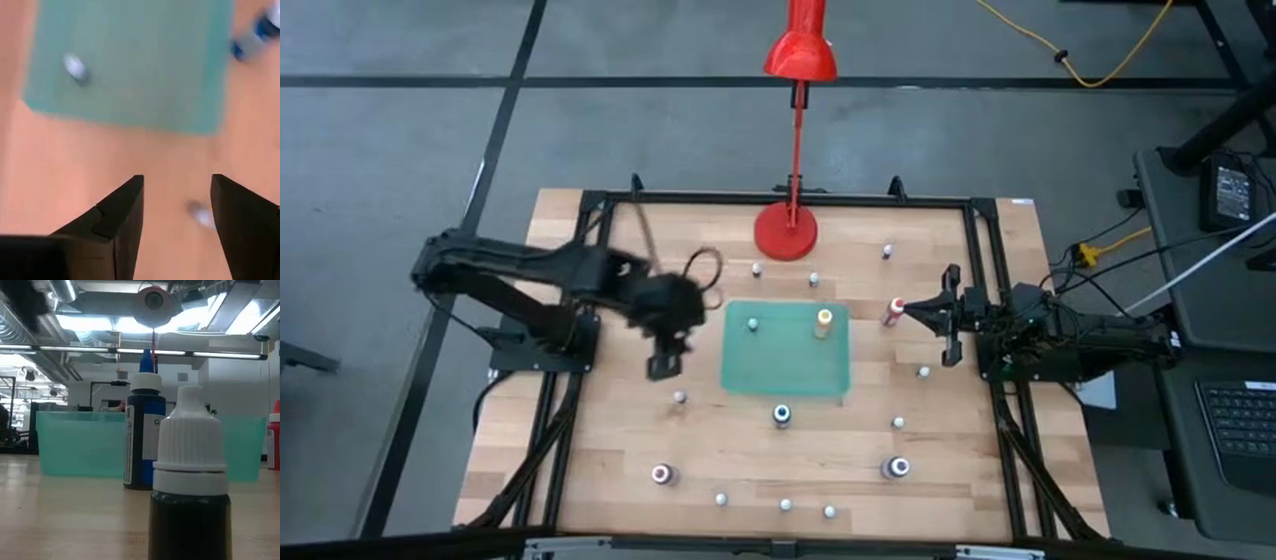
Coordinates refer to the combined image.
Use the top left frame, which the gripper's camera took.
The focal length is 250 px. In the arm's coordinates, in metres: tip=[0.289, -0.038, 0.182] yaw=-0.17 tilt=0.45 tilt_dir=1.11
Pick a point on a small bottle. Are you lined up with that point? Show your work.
Small bottle: pixel (199, 214)
Spot straight below the gripper: (135, 171)
Offset right in the picture ≈ 0.079 m
Offset up in the picture ≈ -0.052 m
Picture right, in the arm's axes = (cos(yaw), sin(yaw)) = (cos(-0.17), sin(-0.17)) = (0.986, -0.169)
Picture up, in the arm's axes = (-sin(yaw), cos(yaw)) = (0.169, 0.986)
Move = offset right · picture right + offset up · picture up = 0.079 · (0.986, -0.169) + (-0.052) · (0.169, 0.986) = (0.069, -0.065) m
New position = tip + move = (0.289, -0.038) + (0.069, -0.065) = (0.358, -0.103) m
Distance to move = √(0.069² + (-0.065)²) = 0.095 m
Lined up (within 0.02 m)? 0.095 ≥ 0.02, so no
